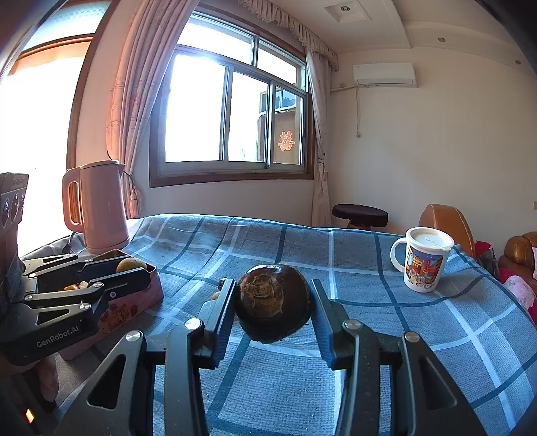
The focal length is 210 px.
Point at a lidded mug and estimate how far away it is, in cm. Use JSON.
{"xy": [425, 261], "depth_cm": 26.8}
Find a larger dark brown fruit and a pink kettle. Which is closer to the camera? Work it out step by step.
Larger dark brown fruit: pixel (273, 307), depth ~ 9.5 cm
Pink kettle: pixel (101, 205), depth ~ 37.8 cm
Comparison: 9.5 < 37.8
Closer: larger dark brown fruit
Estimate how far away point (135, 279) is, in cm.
13.1
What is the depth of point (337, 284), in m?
0.33
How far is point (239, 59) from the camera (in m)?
1.35
